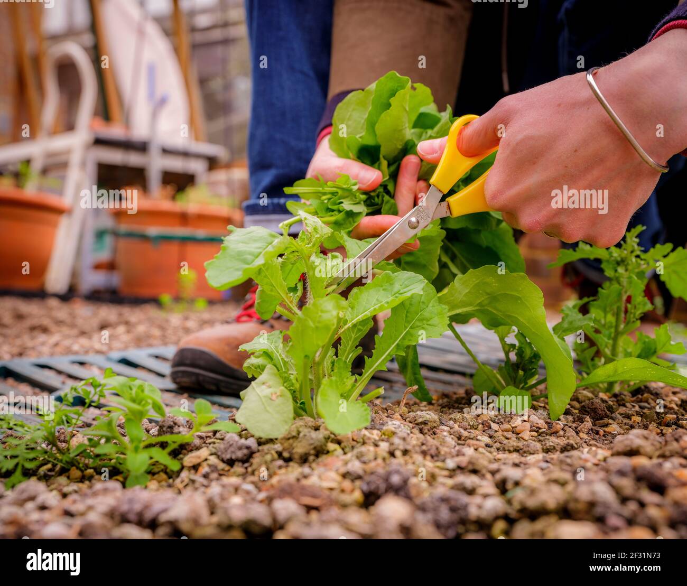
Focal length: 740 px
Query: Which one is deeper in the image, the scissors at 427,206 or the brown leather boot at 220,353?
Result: brown leather boot
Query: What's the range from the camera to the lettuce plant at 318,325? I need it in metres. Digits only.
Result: 0.465
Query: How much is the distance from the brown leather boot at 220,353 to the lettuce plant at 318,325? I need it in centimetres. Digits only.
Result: 27.8
